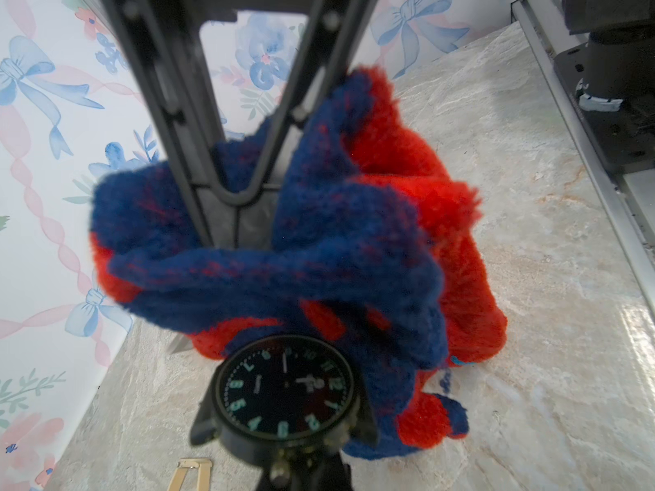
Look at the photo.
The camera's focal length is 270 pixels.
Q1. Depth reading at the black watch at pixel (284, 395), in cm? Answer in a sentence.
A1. Looking through the camera, the black watch at pixel (284, 395) is about 6.5 cm away.

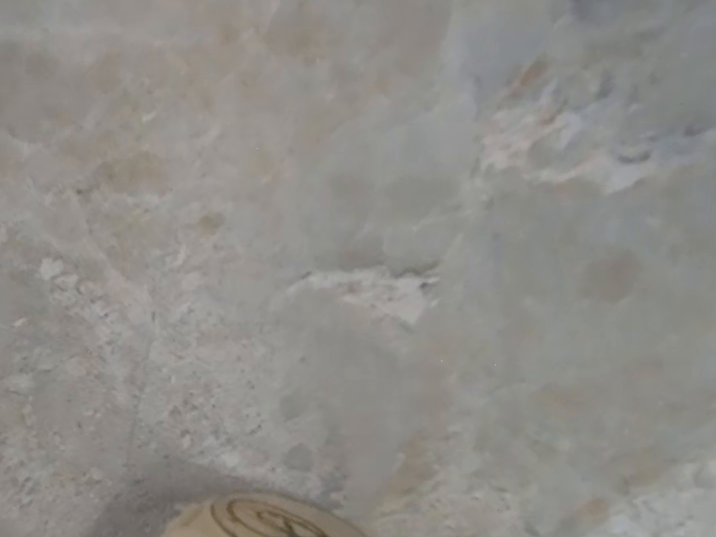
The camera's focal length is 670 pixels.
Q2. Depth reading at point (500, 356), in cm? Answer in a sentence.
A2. Looking through the camera, point (500, 356) is about 13.2 cm away.

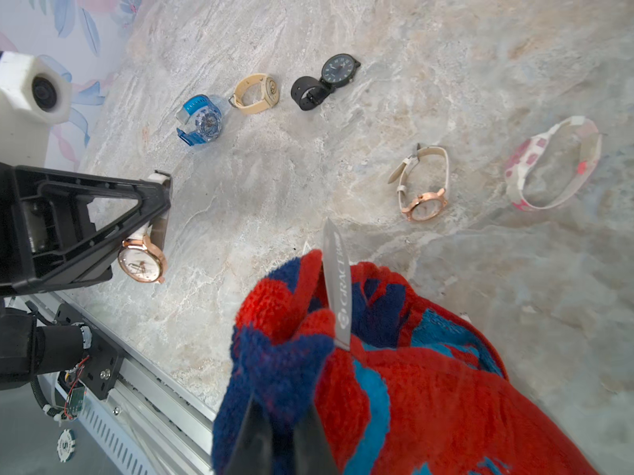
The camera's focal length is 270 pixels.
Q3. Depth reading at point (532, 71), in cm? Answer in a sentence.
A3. Looking through the camera, point (532, 71) is about 25.8 cm away.

